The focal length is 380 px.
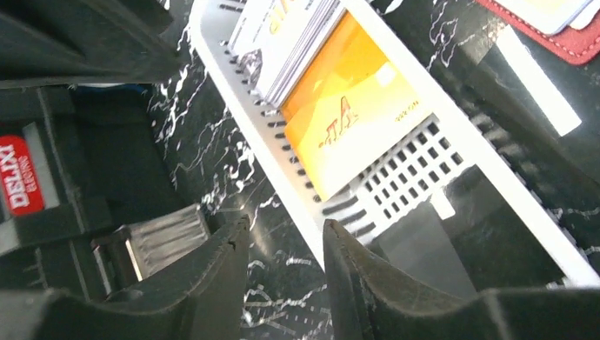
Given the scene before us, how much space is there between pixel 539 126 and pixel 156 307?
0.17m

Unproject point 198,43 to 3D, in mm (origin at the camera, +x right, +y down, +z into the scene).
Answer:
(-72, -89, 266)

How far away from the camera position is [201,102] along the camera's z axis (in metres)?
0.35

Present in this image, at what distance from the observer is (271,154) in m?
0.23

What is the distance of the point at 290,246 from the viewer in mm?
288

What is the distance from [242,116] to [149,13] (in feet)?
0.26

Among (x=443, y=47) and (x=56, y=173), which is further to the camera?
(x=56, y=173)

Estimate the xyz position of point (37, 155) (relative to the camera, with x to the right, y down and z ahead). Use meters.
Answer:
(-0.233, -0.013, 0.326)

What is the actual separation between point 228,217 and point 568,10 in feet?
0.92

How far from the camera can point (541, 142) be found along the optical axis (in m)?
0.16

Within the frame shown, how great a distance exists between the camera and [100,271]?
0.975 feet

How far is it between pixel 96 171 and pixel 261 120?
0.20 metres

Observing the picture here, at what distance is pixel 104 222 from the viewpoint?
0.31m

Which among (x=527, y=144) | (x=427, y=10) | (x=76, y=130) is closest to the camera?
(x=527, y=144)

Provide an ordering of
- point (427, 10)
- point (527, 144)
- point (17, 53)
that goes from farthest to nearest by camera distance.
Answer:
1. point (427, 10)
2. point (527, 144)
3. point (17, 53)

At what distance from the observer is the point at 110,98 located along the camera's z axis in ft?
1.31

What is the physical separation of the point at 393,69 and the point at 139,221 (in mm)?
272

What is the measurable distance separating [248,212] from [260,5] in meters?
0.16

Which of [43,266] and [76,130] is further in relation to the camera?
[76,130]

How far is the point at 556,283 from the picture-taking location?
0.540ft

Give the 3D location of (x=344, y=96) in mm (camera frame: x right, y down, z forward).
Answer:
(24, -39, 203)

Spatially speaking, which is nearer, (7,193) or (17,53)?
(17,53)

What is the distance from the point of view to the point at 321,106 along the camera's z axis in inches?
8.51
